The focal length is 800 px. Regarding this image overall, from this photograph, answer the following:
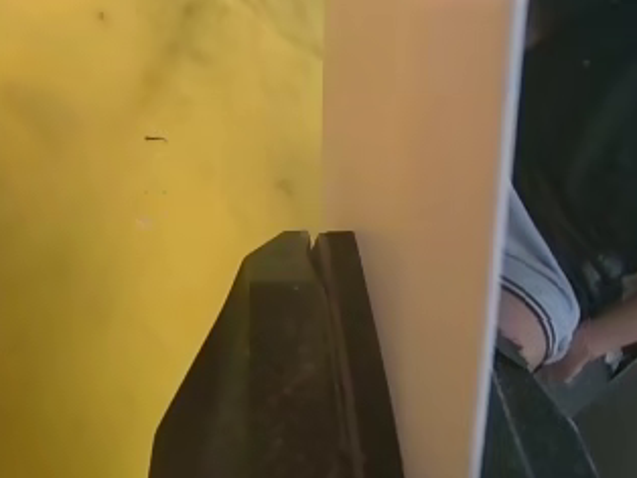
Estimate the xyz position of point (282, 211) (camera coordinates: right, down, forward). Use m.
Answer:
(-0.011, -0.009, 0.247)

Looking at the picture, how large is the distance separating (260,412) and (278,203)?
18.5cm

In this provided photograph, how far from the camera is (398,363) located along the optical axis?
0.065 m

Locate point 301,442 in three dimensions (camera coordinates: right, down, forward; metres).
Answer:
(-0.001, 0.015, 0.061)

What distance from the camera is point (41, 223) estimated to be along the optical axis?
0.176 metres

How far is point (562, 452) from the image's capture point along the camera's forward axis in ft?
0.218

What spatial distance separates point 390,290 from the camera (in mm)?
68

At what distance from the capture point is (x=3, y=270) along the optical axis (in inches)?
6.38

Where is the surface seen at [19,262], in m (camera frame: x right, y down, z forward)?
(-0.064, 0.005, 0.166)

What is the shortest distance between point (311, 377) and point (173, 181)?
157 millimetres

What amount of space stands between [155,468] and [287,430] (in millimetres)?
11

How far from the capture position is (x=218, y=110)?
9.63 inches

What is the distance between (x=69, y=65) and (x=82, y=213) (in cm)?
4.5

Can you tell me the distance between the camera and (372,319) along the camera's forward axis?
7.1 cm

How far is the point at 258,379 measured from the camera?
0.065 metres

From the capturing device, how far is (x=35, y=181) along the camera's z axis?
179 millimetres

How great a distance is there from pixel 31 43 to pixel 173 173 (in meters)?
0.050
